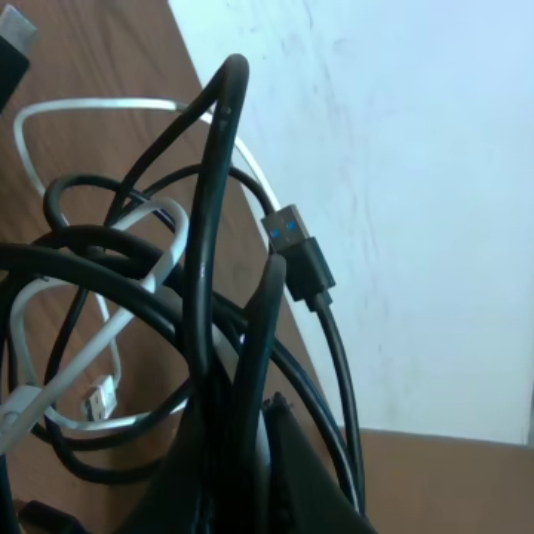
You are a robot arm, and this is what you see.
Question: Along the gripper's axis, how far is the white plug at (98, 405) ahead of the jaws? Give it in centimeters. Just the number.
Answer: 23.1

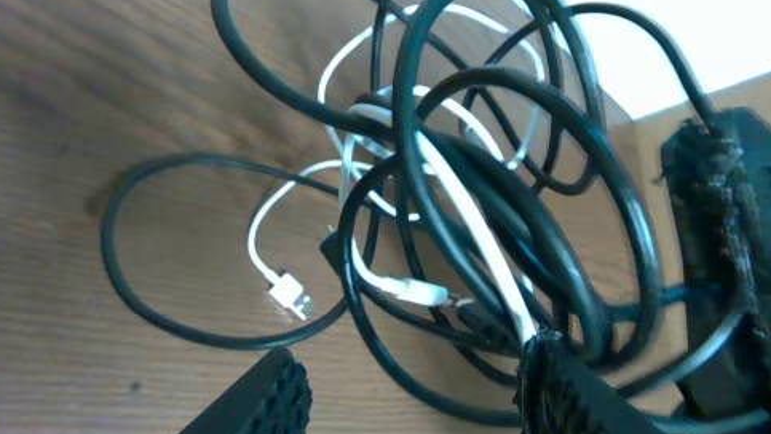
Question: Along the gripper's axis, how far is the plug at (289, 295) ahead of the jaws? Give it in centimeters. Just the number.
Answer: 17.4

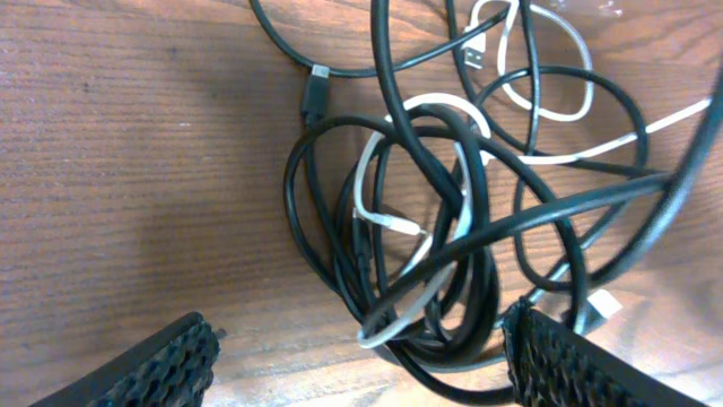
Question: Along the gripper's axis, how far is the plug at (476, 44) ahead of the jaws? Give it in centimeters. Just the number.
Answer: 18.4

